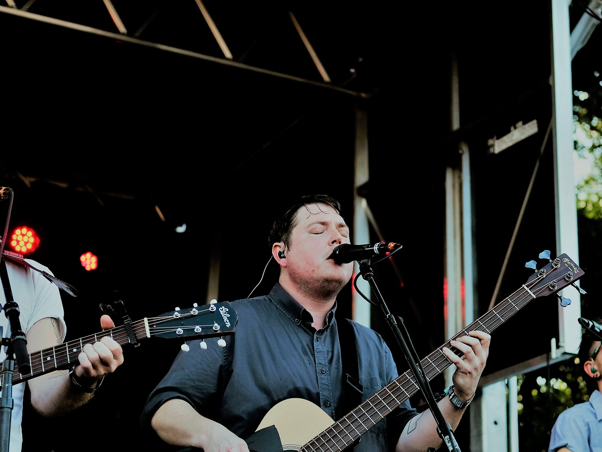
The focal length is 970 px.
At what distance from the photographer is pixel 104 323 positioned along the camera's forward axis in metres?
3.63

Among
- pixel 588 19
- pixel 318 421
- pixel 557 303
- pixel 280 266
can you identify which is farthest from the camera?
pixel 588 19

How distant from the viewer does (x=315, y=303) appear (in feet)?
14.9

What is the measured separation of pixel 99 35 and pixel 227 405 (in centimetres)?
521

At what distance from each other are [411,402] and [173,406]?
3949 mm

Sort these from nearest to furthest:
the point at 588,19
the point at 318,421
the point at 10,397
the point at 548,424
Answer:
the point at 10,397, the point at 318,421, the point at 588,19, the point at 548,424

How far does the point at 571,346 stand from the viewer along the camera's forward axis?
5.97 metres

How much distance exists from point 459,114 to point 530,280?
365 cm

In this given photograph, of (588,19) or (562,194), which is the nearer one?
(562,194)

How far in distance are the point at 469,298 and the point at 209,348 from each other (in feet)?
11.3

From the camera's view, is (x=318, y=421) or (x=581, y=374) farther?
(x=581, y=374)

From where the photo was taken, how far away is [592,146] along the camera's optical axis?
13980 millimetres

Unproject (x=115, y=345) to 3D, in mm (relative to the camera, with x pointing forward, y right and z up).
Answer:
(3444, -665, -427)

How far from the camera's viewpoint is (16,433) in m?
3.51

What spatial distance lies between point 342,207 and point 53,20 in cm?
310

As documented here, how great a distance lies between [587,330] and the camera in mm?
4432

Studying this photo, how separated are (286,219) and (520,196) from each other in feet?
9.10

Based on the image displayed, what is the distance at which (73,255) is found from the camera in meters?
10.5

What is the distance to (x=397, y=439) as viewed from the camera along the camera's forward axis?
4.33 meters

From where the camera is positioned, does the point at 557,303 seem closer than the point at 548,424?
Yes

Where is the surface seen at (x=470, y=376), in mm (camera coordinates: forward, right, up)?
(3882, 682, -606)

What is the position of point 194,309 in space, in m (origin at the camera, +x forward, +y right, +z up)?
(3.79, -0.42, -0.33)

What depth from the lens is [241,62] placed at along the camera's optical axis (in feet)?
29.6
